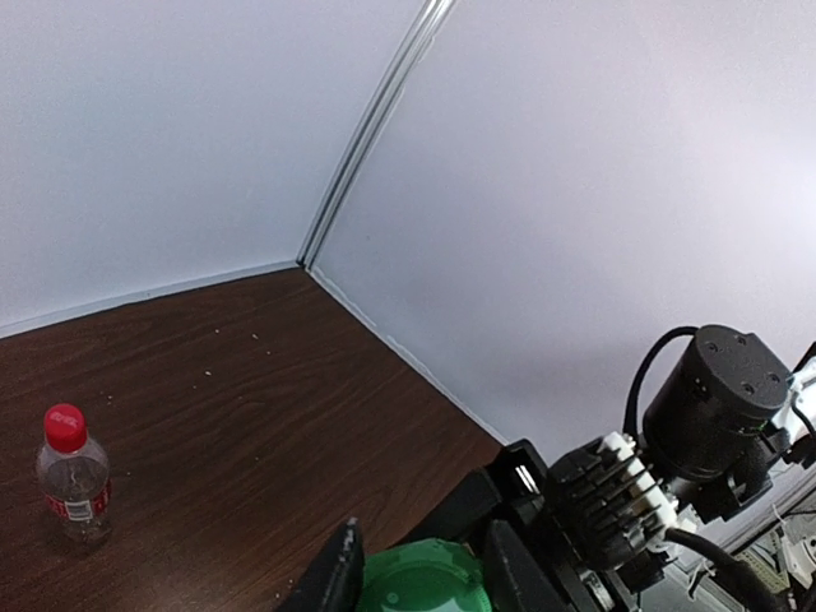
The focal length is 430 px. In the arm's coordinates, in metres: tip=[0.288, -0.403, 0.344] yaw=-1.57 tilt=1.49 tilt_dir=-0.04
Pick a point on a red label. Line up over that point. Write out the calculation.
Red label: at (83, 510)
Going straight down, the gripper lands at: (414, 549)
Gap right in the picture ≈ -0.157 m
Gap up in the picture ≈ 0.071 m
Picture right, in the arm's axes = (cos(yaw), sin(yaw)) = (cos(-1.57), sin(-1.57)) = (0.001, -1.000)
Picture up, in the arm's axes = (-sin(yaw), cos(yaw)) = (1.000, 0.001)
Move = gap right × picture right + gap up × picture up = -0.157 × (0.001, -1.000) + 0.071 × (1.000, 0.001) = (0.071, 0.157) m
New position = tip + move = (0.288, -0.403) + (0.071, 0.157) = (0.359, -0.246) m
Distance to move = √(0.071² + 0.157²) = 0.172 m
Lined up before the move (within 0.02 m)? 0.172 ≥ 0.02, so no
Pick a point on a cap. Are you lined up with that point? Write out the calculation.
Cap: at (66, 432)
Going straight down, the gripper lands at: (414, 549)
Gap right in the picture ≈ -0.170 m
Gap up in the picture ≈ 0.085 m
Picture right, in the arm's axes = (cos(yaw), sin(yaw)) = (cos(-1.57), sin(-1.57)) = (0.001, -1.000)
Picture up, in the arm's axes = (-sin(yaw), cos(yaw)) = (1.000, 0.001)
Move = gap right × picture right + gap up × picture up = -0.170 × (0.001, -1.000) + 0.085 × (1.000, 0.001) = (0.085, 0.170) m
New position = tip + move = (0.288, -0.403) + (0.085, 0.170) = (0.373, -0.233) m
Distance to move = √(0.085² + 0.170²) = 0.190 m
Lined up (within 0.02 m)? 0.190 ≥ 0.02, so no
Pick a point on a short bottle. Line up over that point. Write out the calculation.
Short bottle: at (72, 462)
Going straight down, the gripper lands at: (414, 549)
Gap right in the picture ≈ -0.168 m
Gap up in the picture ≈ 0.083 m
Picture right, in the arm's axes = (cos(yaw), sin(yaw)) = (cos(-1.57), sin(-1.57)) = (0.001, -1.000)
Picture up, in the arm's axes = (-sin(yaw), cos(yaw)) = (1.000, 0.001)
Move = gap right × picture right + gap up × picture up = -0.168 × (0.001, -1.000) + 0.083 × (1.000, 0.001) = (0.083, 0.168) m
New position = tip + move = (0.288, -0.403) + (0.083, 0.168) = (0.371, -0.235) m
Distance to move = √(0.083² + 0.168²) = 0.187 m
Lined up before the move (within 0.02 m)? 0.187 ≥ 0.02, so no
